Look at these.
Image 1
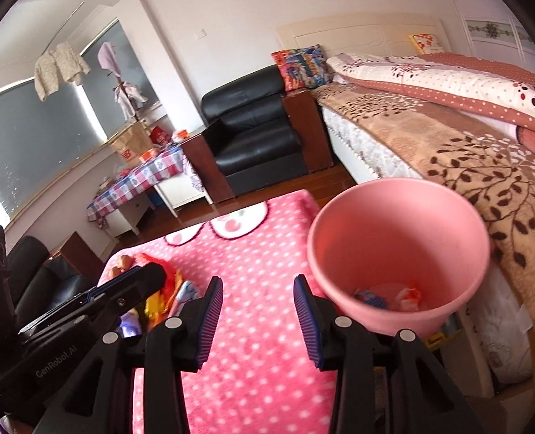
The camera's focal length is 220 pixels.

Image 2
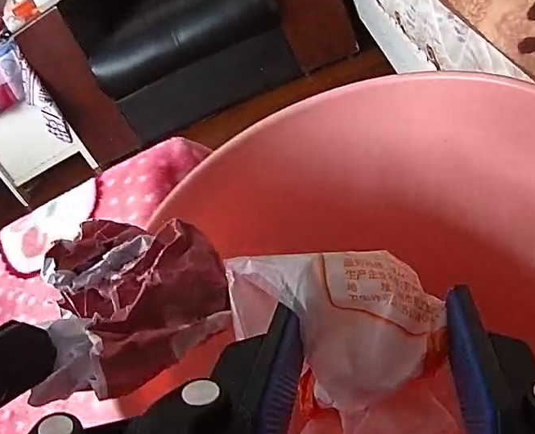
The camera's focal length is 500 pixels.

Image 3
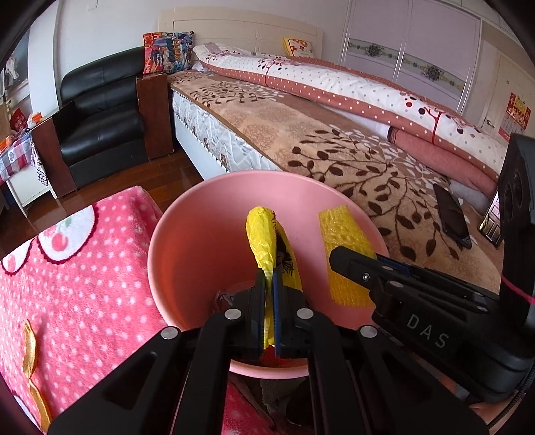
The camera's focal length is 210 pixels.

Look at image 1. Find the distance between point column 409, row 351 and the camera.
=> roughly 0.055 m
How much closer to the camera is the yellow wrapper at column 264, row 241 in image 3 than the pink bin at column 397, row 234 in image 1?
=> 0.192 m
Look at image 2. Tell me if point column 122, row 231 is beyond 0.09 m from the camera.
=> yes
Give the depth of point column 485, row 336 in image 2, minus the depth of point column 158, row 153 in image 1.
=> -1.464 m
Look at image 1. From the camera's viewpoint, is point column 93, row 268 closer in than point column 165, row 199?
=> yes
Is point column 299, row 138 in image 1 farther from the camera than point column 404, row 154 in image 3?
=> yes
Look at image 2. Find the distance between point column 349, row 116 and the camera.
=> roughly 0.261 m
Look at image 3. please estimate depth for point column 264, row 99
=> roughly 0.560 m
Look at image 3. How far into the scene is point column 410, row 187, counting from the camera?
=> roughly 0.295 m
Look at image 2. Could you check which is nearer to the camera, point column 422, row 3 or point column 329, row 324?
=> point column 329, row 324
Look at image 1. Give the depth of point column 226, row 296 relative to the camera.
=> roughly 0.282 m
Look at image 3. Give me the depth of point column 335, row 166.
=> roughly 0.325 m
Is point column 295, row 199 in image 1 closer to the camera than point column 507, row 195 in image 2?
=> no
